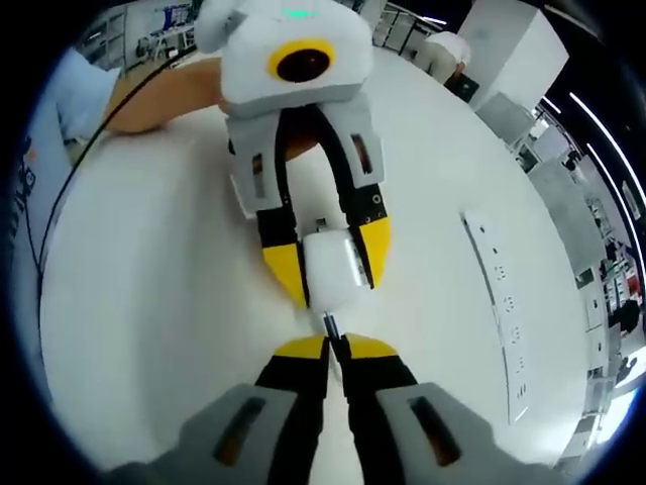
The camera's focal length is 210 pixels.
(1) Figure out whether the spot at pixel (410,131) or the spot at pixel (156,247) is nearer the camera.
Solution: The spot at pixel (156,247)
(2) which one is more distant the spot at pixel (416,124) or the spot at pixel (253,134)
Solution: The spot at pixel (416,124)
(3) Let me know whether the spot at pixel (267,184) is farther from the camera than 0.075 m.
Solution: Yes
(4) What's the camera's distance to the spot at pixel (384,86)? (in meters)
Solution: 0.442 m
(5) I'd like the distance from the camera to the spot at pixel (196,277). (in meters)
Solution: 0.131 m
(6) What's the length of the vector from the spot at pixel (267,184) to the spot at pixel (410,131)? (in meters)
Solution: 0.314 m
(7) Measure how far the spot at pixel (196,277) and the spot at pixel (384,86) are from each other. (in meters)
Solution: 0.586 m
